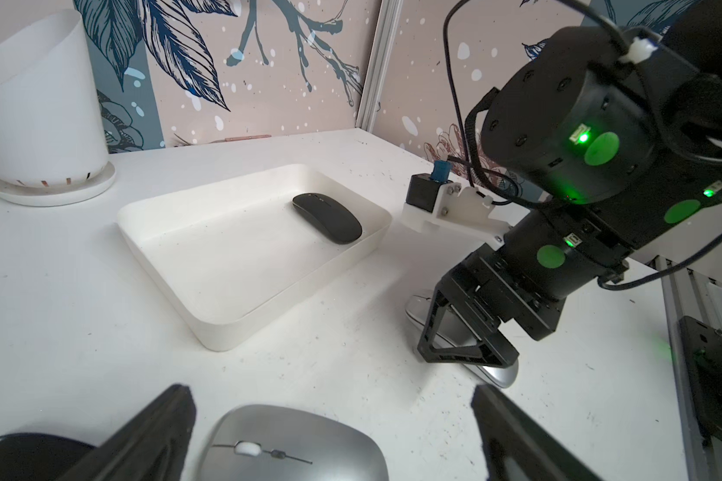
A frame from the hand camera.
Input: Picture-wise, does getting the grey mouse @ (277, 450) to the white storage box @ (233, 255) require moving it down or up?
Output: up
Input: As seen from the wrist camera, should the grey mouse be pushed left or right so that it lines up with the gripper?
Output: right
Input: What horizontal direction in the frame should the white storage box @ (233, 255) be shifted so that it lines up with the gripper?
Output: right
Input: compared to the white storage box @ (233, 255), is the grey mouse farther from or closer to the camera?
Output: closer
